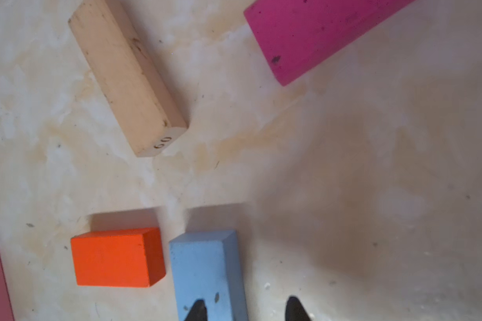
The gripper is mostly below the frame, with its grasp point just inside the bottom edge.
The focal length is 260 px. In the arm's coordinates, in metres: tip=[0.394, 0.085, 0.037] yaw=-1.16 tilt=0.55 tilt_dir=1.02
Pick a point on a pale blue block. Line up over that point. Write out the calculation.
Pale blue block: pixel (205, 266)
Going straight down, the gripper lands at: (261, 286)
Error right in the image ~ -0.020 m
Error up in the image ~ 0.011 m
Image right, in the arm's axes = (cos(yaw), sin(yaw)) = (cos(-1.16), sin(-1.16)) = (0.399, -0.917)
Image up, in the arm's axes = (-sin(yaw), cos(yaw)) = (0.917, 0.399)
Move = error right * image right + error up * image up = -0.020 * (0.399, -0.917) + 0.011 * (0.917, 0.399) = (0.002, 0.023) m
Target = tip + move = (0.394, 0.085) + (0.002, 0.023) = (0.396, 0.108) m
Length of the move = sqrt(0.002**2 + 0.023**2) = 0.023 m
Lined up already (within 0.02 m)? 0.023 >= 0.02, so no
